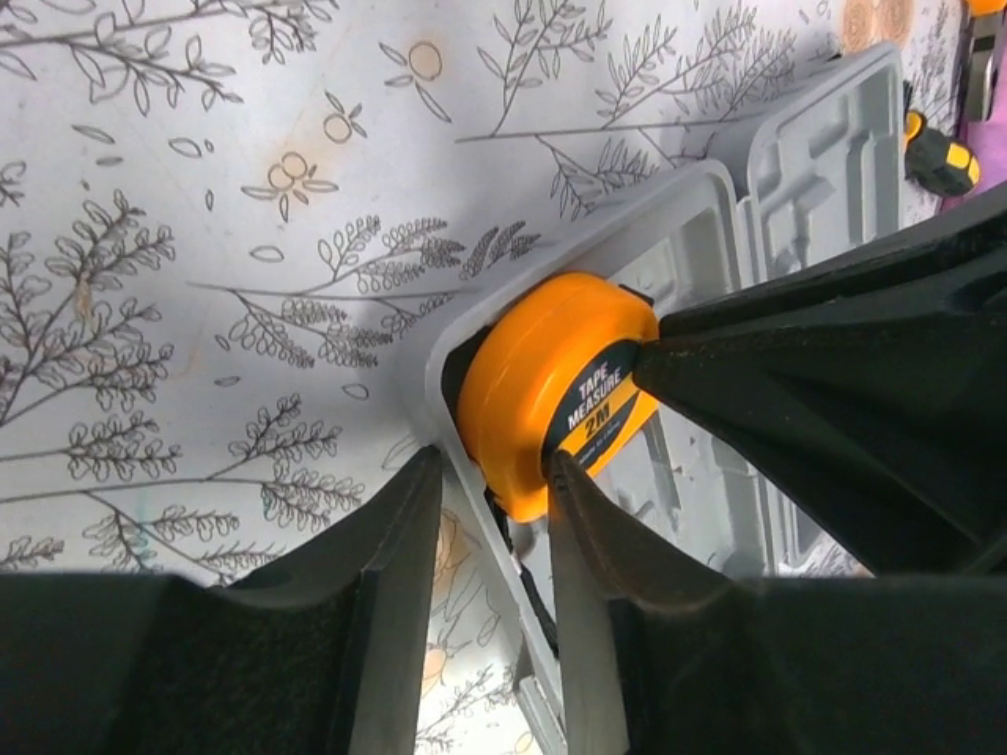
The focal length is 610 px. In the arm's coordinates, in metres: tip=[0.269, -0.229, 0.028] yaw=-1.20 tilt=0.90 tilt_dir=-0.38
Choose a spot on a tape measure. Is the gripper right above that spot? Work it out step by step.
Tape measure: at (546, 386)
Where the gripper would land: (491, 462)
Offset right in the image: about 0.001 m
Offset up in the image: about 0.022 m
Image right, in the arm's axes = (cos(yaw), sin(yaw)) = (cos(-1.20), sin(-1.20)) = (0.362, -0.932)
Image up, in the arm's axes = (-sin(yaw), cos(yaw)) = (0.932, 0.362)
Move = offset right * image right + offset up * image up = 0.001 * (0.362, -0.932) + 0.022 * (0.932, 0.362) = (0.021, 0.007) m
Goal = tip + move = (0.269, -0.229) + (0.021, 0.007) = (0.290, -0.222) m
Distance to move = sqrt(0.021^2 + 0.007^2) = 0.022 m
Lined up (within 0.02 m)? 0.022 >= 0.02, so no
